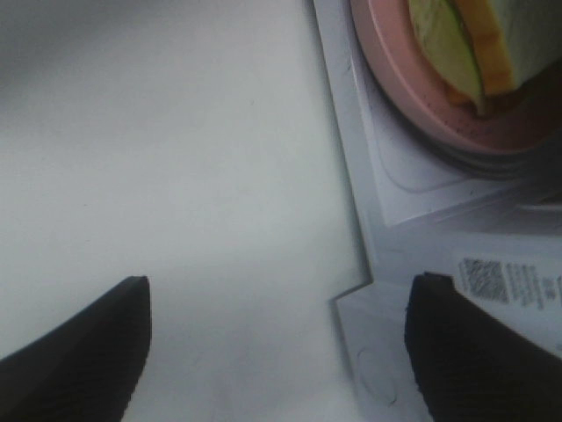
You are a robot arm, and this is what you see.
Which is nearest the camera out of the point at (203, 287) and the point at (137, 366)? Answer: point at (137, 366)
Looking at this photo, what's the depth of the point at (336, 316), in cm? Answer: 32.4
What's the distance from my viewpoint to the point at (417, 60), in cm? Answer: 27.7
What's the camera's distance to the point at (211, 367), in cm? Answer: 28.3
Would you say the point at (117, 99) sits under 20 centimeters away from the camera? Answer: No
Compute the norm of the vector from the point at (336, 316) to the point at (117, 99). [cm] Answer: 21.0
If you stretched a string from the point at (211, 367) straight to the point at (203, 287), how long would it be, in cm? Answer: 5.2
